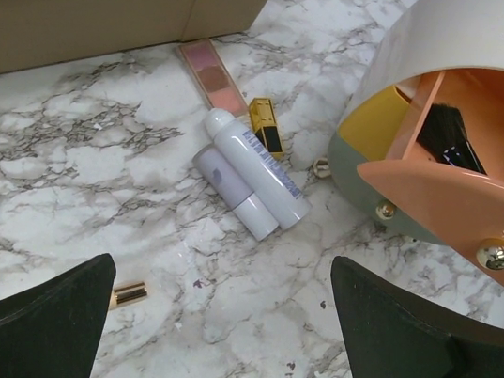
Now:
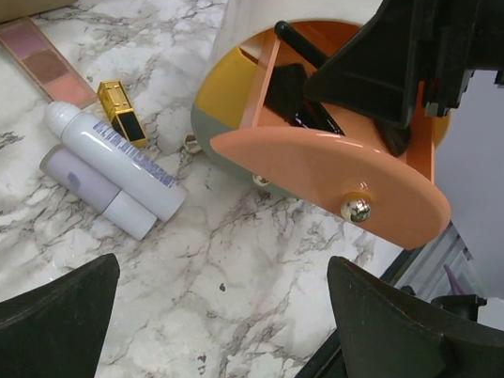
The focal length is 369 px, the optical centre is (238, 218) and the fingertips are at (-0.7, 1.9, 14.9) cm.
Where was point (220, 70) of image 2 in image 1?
[370, 104]
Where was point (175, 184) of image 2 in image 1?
[301, 197]
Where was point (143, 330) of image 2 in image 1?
[244, 322]
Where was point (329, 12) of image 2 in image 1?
[493, 61]
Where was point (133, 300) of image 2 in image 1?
[242, 293]
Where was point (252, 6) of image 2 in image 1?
[408, 48]
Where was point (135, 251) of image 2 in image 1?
[252, 250]
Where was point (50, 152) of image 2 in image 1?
[203, 149]
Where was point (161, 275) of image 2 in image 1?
[270, 277]
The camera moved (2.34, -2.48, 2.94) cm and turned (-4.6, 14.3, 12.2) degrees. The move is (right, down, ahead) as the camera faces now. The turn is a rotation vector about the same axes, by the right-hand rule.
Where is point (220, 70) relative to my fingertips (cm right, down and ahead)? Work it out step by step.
In image 1: (370, 104)
Lens distortion: small
Without the rotation = (370, 104) rotated by (4.6, -14.3, -12.2) degrees = (247, 62)
Disparity in x = 247 - 220 = 27 px
Pixels from centre = 247 - 238 = 9 px
Depth = (focal length * move right - pixels from centre * move ahead) / disparity = (369 * 2.34 - 9 * 2.94) / 27 = (863.46 - 26.46) / 27 = 837 / 27 = 31.0 cm
Right of the camera = (x - centre x) * depth / focal length = (220 - 238) * 31.0 / 369 = -1.5 cm
Down from the camera = (y - centre y) * depth / focal length = (70 - 218) * 31.0 / 369 = -12.4 cm
Offset = (right, down, depth) - fingertips = (-1.5, -12.4, 31.0) - (-0.7, 1.9, 14.9) = (-0.8, -14.3, 16.1) cm
Between the fingers? no
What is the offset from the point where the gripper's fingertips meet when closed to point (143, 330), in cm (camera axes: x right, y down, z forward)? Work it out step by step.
In image 1: (244, 322)
Lens distortion: small
Without the rotation = (244, 322) rotated by (4.6, -14.3, -12.2) degrees = (171, 299)
Disparity in y = 299 - 330 = -31 px
Pixels from centre = 299 - 218 = 81 px
Depth = (focal length * move down - pixels from centre * move ahead) / disparity = (369 * (-2.48) - 81 * 2.94) / (-31) = (-915.12 - 238.14) / (-31) = -1153.26 / (-31) = 37.2 cm
Right of the camera ~ -9.7 cm
Down from the camera ~ 11.4 cm
Offset = (right, down, depth) - fingertips = (-9.7, 11.4, 37.2) - (-0.7, 1.9, 14.9) = (-9.0, 9.5, 22.3) cm
Between the fingers? no
